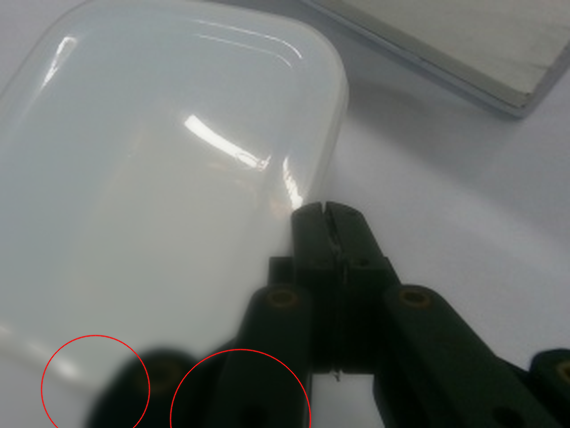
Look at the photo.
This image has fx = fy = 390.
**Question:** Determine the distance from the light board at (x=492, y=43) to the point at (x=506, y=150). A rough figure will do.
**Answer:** ~50 millimetres

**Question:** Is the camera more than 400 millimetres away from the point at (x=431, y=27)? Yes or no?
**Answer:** No

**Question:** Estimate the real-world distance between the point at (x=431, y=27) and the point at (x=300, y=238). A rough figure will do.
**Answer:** ~147 millimetres

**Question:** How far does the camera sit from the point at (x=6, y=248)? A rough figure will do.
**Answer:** ~161 millimetres

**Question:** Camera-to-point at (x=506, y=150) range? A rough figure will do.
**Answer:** ~174 millimetres

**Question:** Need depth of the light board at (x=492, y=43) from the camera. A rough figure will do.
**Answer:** ~176 millimetres

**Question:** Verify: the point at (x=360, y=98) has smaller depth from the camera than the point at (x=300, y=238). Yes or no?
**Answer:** No

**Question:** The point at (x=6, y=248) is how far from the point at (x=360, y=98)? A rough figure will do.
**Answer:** ~173 millimetres

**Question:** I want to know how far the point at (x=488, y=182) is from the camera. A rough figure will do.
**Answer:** ~170 millimetres

